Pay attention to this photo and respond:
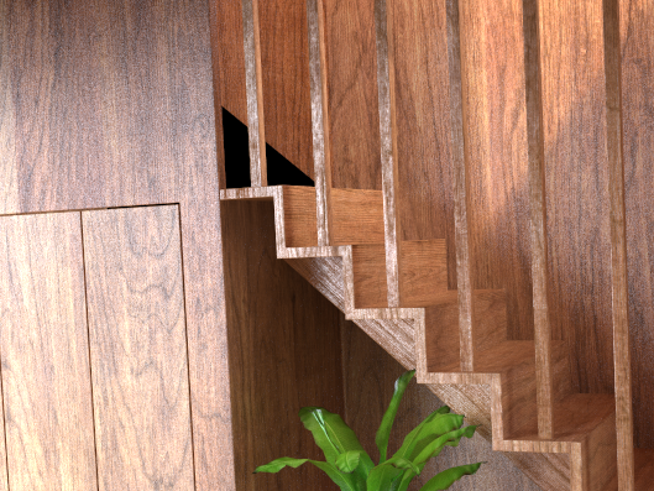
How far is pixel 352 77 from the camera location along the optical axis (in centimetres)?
391

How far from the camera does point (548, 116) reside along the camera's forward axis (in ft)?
11.9

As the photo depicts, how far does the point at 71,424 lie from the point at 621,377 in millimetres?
1705

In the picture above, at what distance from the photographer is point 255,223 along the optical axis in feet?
11.1

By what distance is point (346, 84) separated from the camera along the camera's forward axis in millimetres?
3916

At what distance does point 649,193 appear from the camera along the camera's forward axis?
11.5ft

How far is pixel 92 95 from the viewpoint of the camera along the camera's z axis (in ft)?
11.0

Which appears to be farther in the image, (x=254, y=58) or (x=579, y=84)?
(x=579, y=84)

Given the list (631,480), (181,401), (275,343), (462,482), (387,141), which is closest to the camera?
(631,480)

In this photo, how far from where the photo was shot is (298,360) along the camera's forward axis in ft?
11.9

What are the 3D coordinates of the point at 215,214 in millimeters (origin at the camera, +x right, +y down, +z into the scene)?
(-323, -89, 3195)

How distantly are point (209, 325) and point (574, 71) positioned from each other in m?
1.45

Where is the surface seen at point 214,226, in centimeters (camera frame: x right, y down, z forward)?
(-33, -5, 320)

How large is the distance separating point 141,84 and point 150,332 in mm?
737

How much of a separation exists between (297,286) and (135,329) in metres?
0.59

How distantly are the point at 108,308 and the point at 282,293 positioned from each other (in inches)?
21.9

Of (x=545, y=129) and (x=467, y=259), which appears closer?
(x=467, y=259)

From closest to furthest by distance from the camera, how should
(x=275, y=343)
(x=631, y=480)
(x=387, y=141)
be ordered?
(x=631, y=480)
(x=387, y=141)
(x=275, y=343)

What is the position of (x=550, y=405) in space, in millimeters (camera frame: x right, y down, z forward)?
(585, 417, 2843)

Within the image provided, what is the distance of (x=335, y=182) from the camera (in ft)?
12.9

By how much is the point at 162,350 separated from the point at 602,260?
1442 mm

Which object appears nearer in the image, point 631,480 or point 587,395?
point 631,480

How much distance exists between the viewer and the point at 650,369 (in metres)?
3.50
